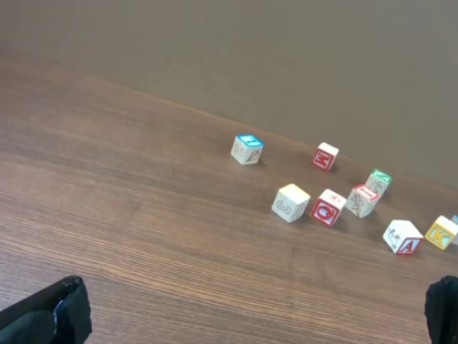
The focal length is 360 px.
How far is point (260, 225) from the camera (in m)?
0.400
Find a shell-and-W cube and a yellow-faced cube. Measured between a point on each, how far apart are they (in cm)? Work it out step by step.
Shell-and-W cube: pixel (246, 150), depth ≈ 49.6 cm
Yellow-faced cube: pixel (444, 231), depth ≈ 47.6 cm
Offset in the image plane ≈ 28.4 cm
Depth offset = 49.6 - 47.6 = 2.0 cm
Total distance = √(offset in the image plane² + depth offset²) = √(28.4² + 2.0²) = 28.5 cm
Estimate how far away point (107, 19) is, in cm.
55.5
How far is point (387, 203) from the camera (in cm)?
54.3
